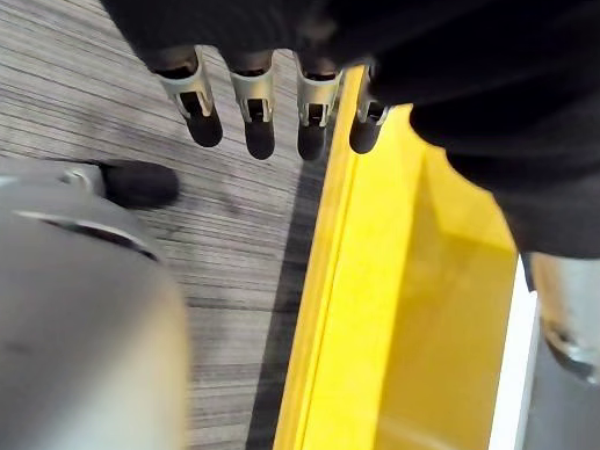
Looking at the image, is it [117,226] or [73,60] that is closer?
[117,226]

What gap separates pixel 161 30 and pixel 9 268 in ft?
0.39

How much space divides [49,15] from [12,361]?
0.52m

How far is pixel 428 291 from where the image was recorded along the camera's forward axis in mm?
447

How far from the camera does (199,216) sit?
556 mm

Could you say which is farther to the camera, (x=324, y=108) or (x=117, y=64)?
(x=117, y=64)

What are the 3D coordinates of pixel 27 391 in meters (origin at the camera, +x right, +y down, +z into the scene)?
(-0.078, 0.048, 0.105)

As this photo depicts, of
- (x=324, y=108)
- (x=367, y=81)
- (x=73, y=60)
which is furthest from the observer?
(x=73, y=60)

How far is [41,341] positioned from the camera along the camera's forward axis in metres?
0.12

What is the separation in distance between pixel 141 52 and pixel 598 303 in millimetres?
163

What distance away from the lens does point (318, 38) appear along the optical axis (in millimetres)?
61

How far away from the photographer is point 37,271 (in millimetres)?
139

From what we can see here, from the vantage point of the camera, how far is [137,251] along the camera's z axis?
0.721ft

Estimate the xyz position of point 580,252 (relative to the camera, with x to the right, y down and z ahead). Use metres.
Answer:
(0.070, 0.007, 0.091)

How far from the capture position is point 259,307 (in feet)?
1.99

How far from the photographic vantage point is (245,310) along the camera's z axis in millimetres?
597

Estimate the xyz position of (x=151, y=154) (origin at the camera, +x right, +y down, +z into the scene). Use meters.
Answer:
(-0.213, -0.100, 0.523)

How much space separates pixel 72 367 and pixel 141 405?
0.04 meters

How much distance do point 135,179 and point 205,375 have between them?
320 millimetres

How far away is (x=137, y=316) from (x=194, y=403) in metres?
0.48

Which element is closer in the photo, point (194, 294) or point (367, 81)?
point (367, 81)

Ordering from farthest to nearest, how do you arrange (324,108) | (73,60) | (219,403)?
(219,403), (73,60), (324,108)

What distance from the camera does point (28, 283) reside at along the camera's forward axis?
13.2cm
